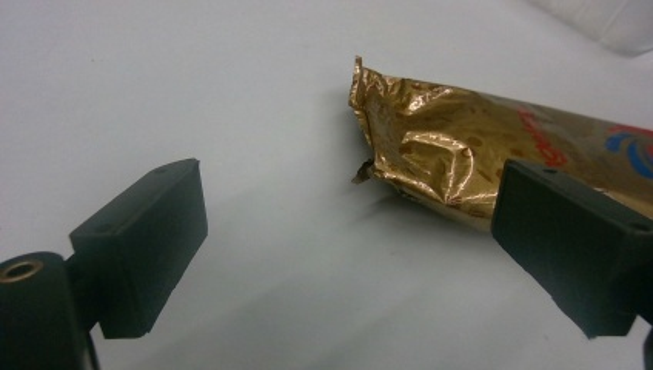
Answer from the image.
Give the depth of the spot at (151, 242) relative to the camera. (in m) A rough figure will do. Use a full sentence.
From where the picture was taken, the spot at (151, 242) is about 0.07 m away.
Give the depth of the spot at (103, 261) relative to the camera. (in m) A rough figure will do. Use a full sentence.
From where the picture was taken, the spot at (103, 261) is about 0.06 m away.
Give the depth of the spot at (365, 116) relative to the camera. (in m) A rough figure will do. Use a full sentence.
From where the picture was taken, the spot at (365, 116) is about 0.15 m away.
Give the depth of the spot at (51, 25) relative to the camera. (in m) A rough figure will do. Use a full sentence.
From where the picture was taken, the spot at (51, 25) is about 0.21 m away.
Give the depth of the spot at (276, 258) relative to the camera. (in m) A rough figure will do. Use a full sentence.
From where the picture was taken, the spot at (276, 258) is about 0.13 m away.
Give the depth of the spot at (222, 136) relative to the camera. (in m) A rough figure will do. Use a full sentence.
From where the picture was taken, the spot at (222, 136) is about 0.17 m away.
